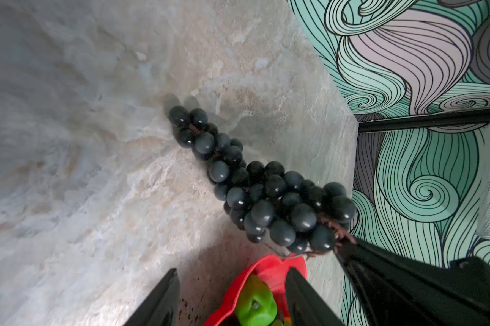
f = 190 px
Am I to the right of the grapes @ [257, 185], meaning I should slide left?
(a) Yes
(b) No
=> b
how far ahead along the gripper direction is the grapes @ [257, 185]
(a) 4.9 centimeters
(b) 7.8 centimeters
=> b
